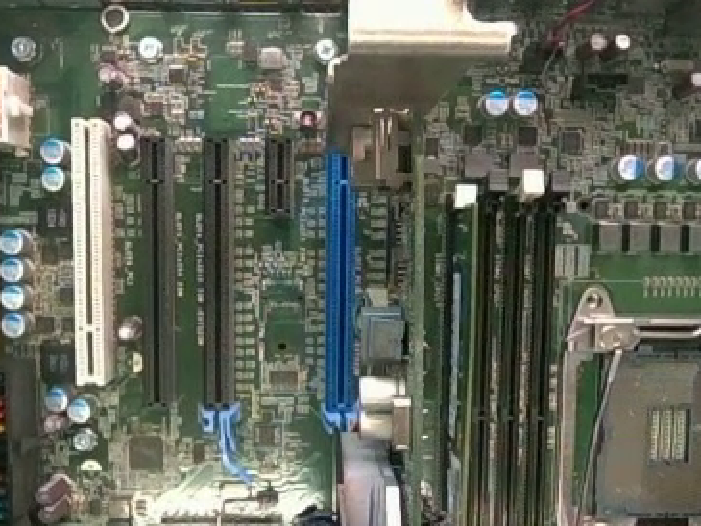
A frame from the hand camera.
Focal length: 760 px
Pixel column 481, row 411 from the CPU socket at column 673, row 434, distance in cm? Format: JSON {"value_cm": 6.9}
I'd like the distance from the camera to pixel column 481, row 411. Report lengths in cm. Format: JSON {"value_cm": 25.9}
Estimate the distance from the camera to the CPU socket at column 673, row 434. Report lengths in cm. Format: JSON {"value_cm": 26.4}
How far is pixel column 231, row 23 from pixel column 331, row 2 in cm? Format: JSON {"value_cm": 3.4}
